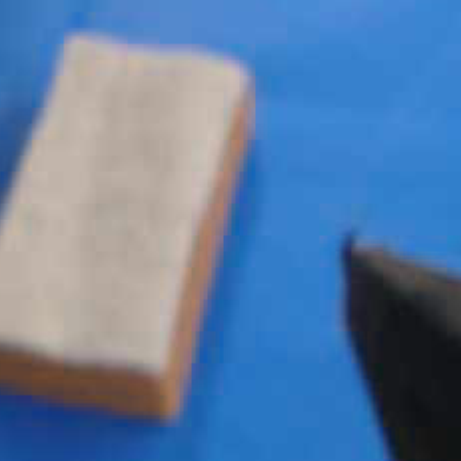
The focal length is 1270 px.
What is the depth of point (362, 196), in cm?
37.4
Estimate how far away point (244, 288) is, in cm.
36.0
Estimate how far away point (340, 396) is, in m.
0.34
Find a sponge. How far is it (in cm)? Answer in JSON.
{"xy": [112, 226], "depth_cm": 33.7}
